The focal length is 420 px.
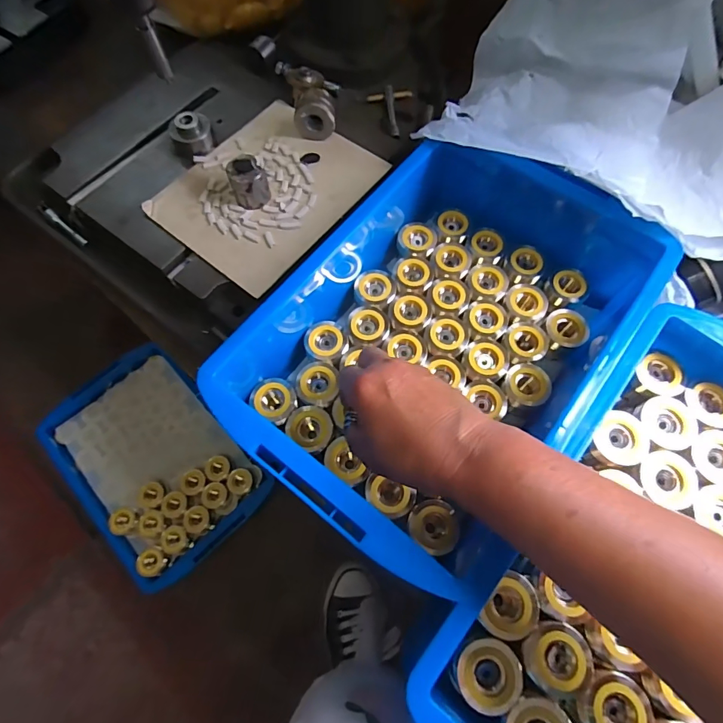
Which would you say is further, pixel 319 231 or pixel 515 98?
pixel 515 98

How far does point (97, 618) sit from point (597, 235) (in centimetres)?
90.4

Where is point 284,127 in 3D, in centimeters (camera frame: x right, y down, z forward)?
(-8.2, -24.9, 45.0)

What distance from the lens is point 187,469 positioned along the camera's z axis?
0.672 metres

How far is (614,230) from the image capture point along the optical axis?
1.340 feet

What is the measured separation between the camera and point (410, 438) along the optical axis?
252 millimetres

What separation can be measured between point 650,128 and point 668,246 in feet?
0.422

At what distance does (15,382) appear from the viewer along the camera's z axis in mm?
838

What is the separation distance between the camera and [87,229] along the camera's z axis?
0.432 metres

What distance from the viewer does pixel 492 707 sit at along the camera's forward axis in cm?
25.6

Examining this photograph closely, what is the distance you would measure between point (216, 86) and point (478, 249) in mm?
351

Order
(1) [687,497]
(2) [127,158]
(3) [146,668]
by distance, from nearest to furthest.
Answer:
(1) [687,497], (2) [127,158], (3) [146,668]

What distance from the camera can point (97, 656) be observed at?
0.687m

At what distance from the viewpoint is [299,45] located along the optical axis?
47.5 cm

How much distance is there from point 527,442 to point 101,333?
0.921m

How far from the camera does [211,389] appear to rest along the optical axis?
304mm

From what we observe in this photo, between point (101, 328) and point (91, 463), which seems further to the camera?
point (101, 328)

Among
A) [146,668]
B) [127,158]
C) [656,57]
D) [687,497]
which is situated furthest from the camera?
[146,668]

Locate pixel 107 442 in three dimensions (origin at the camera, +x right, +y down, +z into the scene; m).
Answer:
(-0.420, 0.134, 0.699)

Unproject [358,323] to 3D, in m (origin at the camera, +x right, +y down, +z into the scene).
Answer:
(-0.003, -0.036, 0.399)

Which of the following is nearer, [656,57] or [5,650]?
[656,57]

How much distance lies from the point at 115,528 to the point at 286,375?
0.436m

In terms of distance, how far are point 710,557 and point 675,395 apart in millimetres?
183
